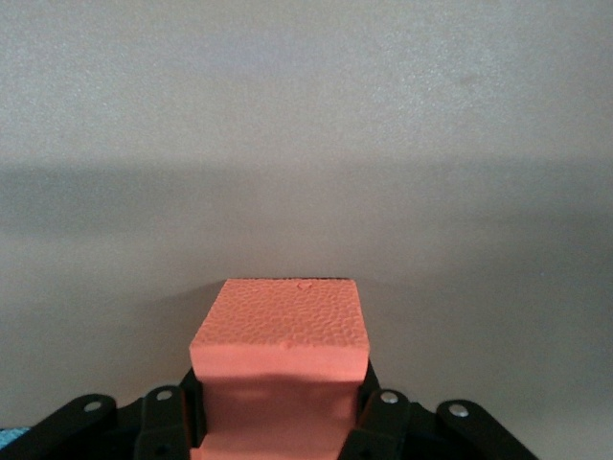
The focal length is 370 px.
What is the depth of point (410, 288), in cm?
18.2
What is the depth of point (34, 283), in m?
0.169
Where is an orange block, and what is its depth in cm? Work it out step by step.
Pixel: (280, 345)
Edges: (194, 369), (365, 369)
Span in pixels = 365 - 194 = 171 px
Physical span: about 5.5 cm
Depth = focal length * physical span / span in pixels = 370 * 5.5 / 171 = 11.9 cm
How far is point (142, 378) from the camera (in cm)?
18.5
